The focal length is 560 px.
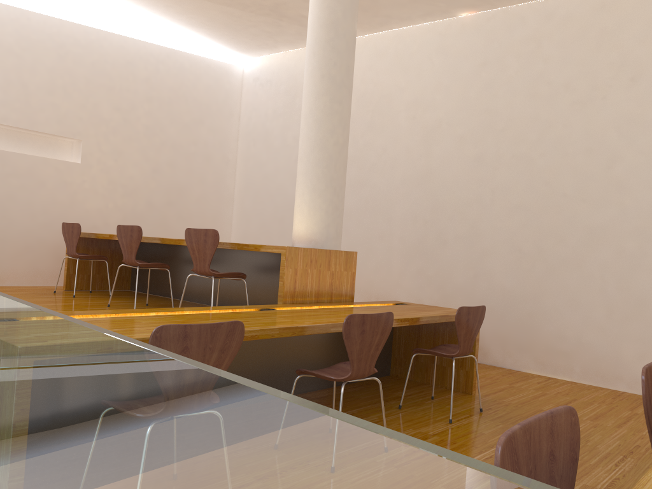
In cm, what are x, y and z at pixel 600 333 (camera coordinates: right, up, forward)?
(232, -75, 478)

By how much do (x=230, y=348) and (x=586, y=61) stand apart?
4429 mm

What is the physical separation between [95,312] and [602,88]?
4448 millimetres

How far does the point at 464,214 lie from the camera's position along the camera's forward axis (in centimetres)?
566

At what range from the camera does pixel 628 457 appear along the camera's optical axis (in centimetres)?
298

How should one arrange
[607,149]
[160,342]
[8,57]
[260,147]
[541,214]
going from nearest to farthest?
[160,342] → [607,149] → [541,214] → [8,57] → [260,147]

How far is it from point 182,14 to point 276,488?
673cm

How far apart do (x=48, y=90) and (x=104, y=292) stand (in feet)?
7.39

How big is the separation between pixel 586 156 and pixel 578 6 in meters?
1.37

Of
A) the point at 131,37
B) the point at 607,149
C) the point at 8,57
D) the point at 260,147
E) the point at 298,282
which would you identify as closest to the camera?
the point at 298,282

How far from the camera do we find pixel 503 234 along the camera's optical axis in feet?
17.6

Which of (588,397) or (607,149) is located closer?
(588,397)

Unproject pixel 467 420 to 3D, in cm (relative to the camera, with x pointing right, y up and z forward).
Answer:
(86, -108, 345)

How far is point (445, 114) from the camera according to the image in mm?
5868

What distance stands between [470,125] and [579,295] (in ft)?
6.43

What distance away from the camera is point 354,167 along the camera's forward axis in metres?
6.62

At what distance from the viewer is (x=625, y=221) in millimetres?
4696

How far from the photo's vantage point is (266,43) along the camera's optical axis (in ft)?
23.8

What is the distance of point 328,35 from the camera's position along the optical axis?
4.69 meters

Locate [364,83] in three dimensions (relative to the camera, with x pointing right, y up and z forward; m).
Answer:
(0.45, 1.88, 6.59)

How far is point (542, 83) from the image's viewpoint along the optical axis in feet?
17.1

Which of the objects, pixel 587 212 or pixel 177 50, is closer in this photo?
pixel 587 212

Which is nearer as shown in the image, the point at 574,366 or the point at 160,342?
the point at 160,342
